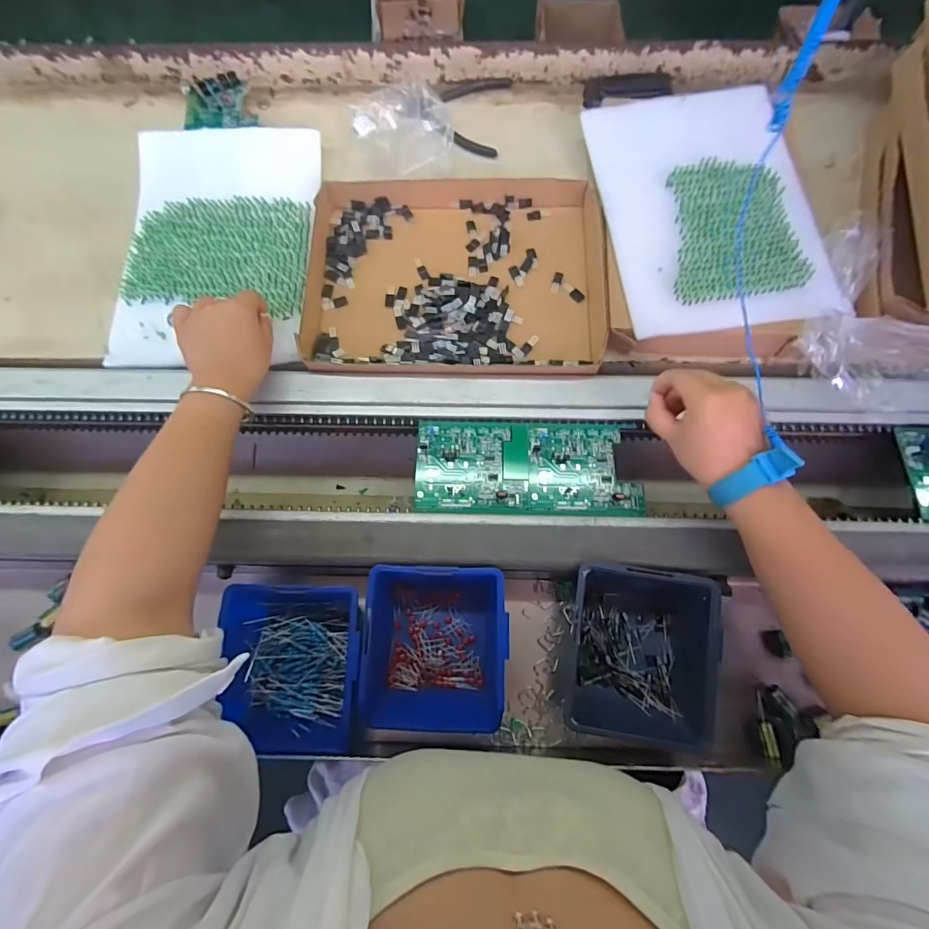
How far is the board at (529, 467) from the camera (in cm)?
45.2
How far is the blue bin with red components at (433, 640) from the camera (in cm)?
41.2
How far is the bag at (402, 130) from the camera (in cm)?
54.2
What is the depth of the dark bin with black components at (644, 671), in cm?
40.5
